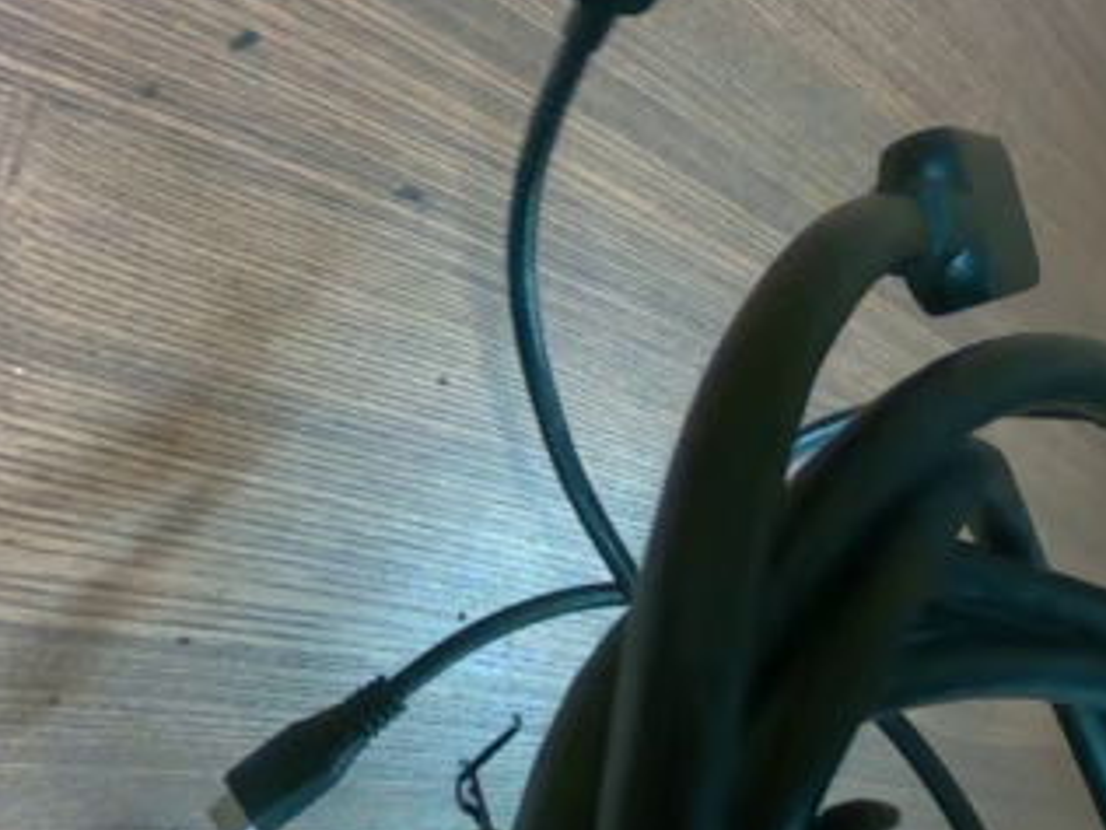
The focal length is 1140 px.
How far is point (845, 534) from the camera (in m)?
0.081
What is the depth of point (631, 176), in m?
0.317
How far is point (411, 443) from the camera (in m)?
0.286
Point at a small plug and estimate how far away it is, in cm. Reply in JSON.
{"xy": [288, 772], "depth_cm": 27.9}
